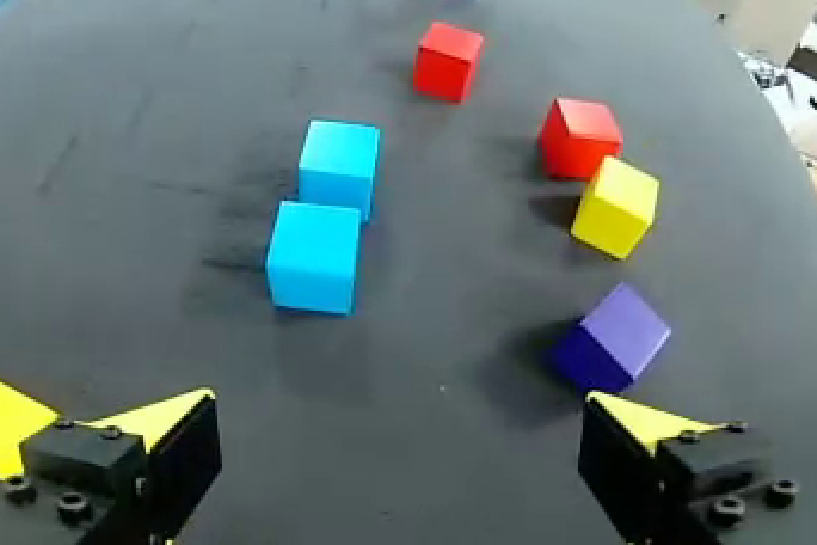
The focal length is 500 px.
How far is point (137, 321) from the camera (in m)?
0.18
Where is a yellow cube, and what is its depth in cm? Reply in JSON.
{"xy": [617, 211], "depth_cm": 20.7}
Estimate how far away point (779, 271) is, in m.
0.23
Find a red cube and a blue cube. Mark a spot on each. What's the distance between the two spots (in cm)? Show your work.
Red cube: pixel (579, 135), depth ≈ 23.1 cm
Blue cube: pixel (314, 247), depth ≈ 17.5 cm
Difference in the image plane ≈ 12.8 cm
Depth difference = 23.1 − 17.5 = 5.6 cm
Total distance = √(difference in the image plane² + depth difference²) = √(12.8² + 5.6²) = 14.0 cm
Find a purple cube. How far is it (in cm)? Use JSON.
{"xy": [605, 354], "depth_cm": 16.4}
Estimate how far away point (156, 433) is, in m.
0.08
